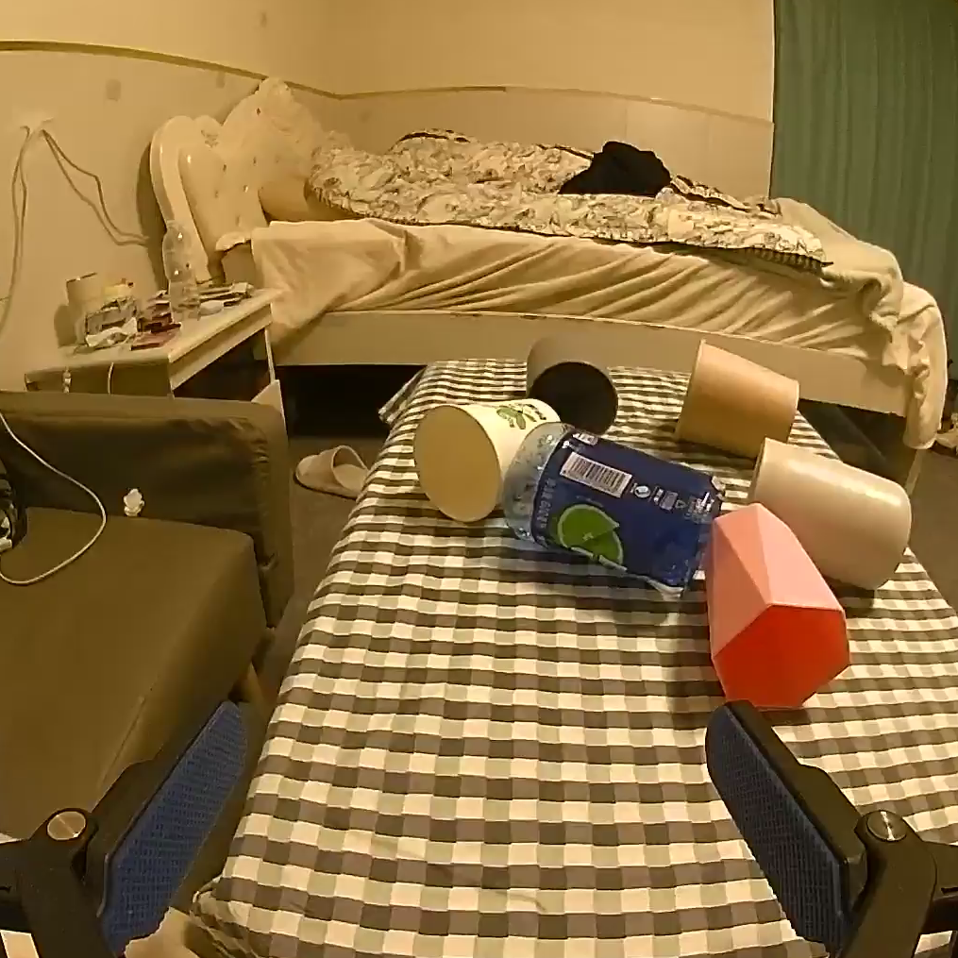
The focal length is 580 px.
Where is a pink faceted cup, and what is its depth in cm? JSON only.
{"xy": [775, 622], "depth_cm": 21.4}
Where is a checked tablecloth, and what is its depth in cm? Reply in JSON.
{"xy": [496, 792], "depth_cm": 21.1}
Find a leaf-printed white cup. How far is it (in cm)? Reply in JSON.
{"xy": [478, 462], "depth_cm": 33.0}
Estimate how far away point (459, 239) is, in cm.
123.2
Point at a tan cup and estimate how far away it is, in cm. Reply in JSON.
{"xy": [737, 400], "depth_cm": 39.8}
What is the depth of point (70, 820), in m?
0.06
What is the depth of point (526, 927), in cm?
16.5
